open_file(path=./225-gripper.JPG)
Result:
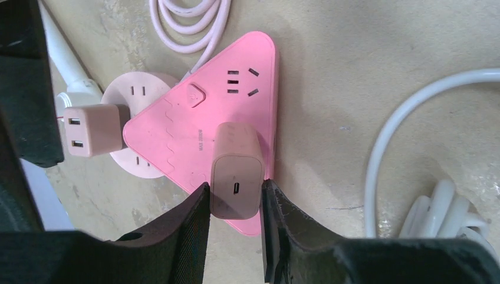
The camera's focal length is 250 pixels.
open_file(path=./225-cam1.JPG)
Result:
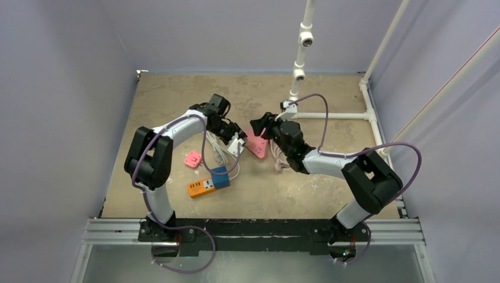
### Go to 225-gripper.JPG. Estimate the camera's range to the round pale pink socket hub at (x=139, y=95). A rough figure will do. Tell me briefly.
Approximately 23 centimeters.

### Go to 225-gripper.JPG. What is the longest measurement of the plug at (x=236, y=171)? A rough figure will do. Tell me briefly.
Around 6 centimeters, longest side.

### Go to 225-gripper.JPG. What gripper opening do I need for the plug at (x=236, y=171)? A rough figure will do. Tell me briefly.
About 3 centimeters across.

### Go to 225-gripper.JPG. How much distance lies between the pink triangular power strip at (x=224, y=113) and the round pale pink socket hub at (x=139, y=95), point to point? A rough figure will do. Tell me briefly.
Just about 10 centimeters.

